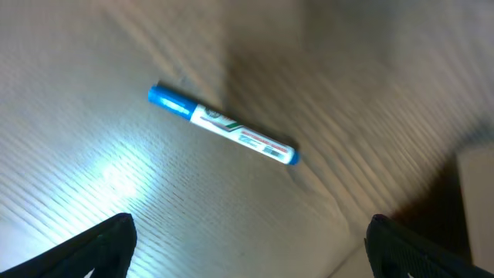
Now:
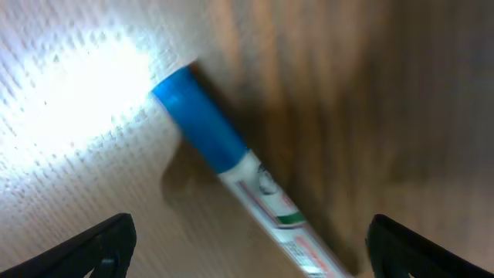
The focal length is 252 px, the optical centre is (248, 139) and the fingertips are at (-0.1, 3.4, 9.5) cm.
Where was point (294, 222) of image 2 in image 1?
[236, 126]
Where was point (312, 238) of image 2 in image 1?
[251, 131]
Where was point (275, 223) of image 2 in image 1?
[226, 129]
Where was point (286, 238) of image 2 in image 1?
[238, 134]
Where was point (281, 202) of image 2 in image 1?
[224, 119]
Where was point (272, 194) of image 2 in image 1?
[217, 117]
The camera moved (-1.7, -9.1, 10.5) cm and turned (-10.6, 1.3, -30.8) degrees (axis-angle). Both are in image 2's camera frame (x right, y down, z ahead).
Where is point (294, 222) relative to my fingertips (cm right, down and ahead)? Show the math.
In image 1: (236, 126)
Lens distortion: small
Corrected for the turn = (236, 126) rotated by (10.6, -1.3, 30.8) degrees = (251, 74)
Parallax in y = 74 - 222 = -148 px
Pixels from centre = 74 - 139 = -65 px
Depth = (focal length * move down - pixels from centre * move ahead) / parallax = (252 * (-9.1) - (-65) * 10.5) / (-148) = (-2293.2 - (-682.5)) / (-148) = -1610.7 / (-148) = 10.9 cm
Right of the camera = (x - centre x) * depth / focal length = (294 - 248) * 10.9 / 252 = 2.0 cm
Down from the camera = (y - centre y) * depth / focal length = (222 - 139) * 10.9 / 252 = 3.6 cm
From the fingertips = (right, down, depth) - fingertips = (2.0, 3.6, 10.9) - (-0.1, 3.4, 9.5) = (2.1, 0.2, 1.4) cm
Between the fingers? maybe
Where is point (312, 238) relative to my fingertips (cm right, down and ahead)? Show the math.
In image 1: (251, 131)
Lens distortion: small
Corrected for the turn = (251, 131) rotated by (10.6, -1.3, 30.8) degrees = (262, 87)
Parallax in y = 87 - 238 = -151 px
Pixels from centre = 87 - 139 = -52 px
Depth = (focal length * move down - pixels from centre * move ahead) / parallax = (252 * (-9.1) - (-52) * 10.5) / (-151) = (-2293.2 - (-546)) / (-151) = -1747.2 / (-151) = 11.6 cm
Right of the camera = (x - centre x) * depth / focal length = (312 - 248) * 11.6 / 252 = 2.9 cm
Down from the camera = (y - centre y) * depth / focal length = (238 - 139) * 11.6 / 252 = 4.6 cm
From the fingertips = (right, down, depth) - fingertips = (2.9, 4.6, 11.6) - (-0.1, 3.4, 9.5) = (3.0, 1.2, 2.1) cm
Between the fingers? no
